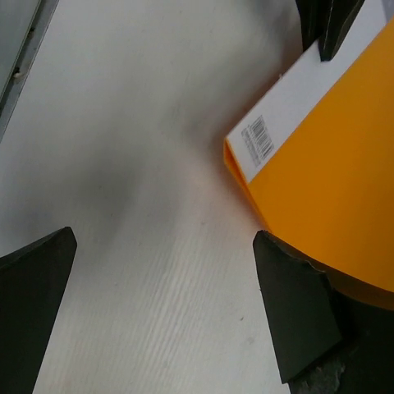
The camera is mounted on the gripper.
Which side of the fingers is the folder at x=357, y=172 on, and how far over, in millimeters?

Close to 165 millimeters to the right.

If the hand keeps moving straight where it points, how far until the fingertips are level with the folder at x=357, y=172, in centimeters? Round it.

12 centimeters.

